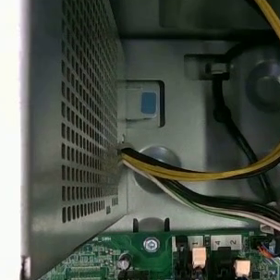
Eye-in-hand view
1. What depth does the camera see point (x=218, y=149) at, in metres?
About 0.205 m
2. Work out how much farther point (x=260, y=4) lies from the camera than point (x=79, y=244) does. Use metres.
About 0.052 m
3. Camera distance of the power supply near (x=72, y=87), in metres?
About 0.086 m
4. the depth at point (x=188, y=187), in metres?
About 0.198 m
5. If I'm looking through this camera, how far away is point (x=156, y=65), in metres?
About 0.213 m
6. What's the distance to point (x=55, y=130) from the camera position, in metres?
About 0.071 m
